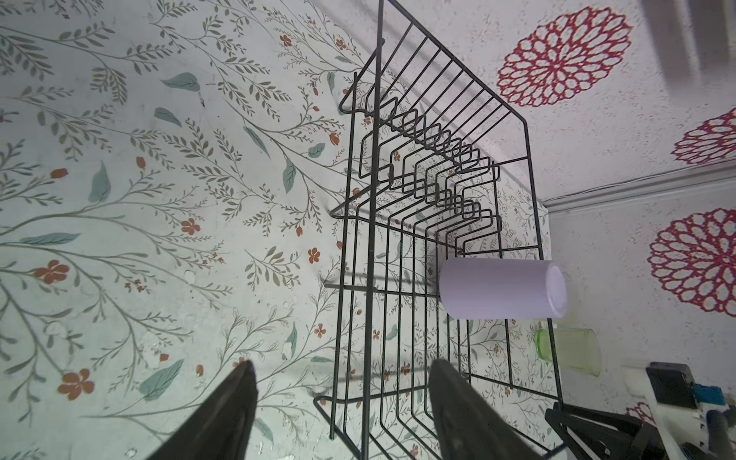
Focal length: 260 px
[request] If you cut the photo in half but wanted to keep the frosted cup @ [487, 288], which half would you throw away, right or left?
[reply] left
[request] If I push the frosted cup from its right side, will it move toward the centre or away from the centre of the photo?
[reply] toward the centre
